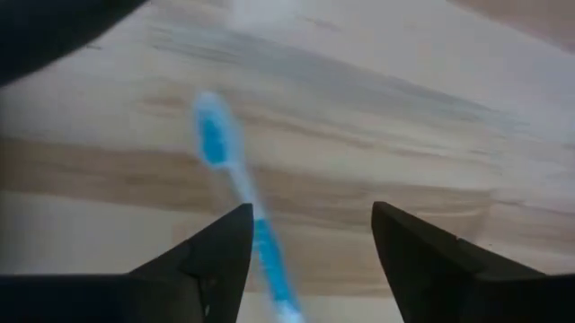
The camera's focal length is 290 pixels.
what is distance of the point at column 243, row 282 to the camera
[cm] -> 9.0 centimeters
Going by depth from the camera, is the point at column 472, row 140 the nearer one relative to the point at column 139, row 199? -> No
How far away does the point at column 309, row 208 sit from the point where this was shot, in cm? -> 16.3 centimeters
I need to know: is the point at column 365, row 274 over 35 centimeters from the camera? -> No
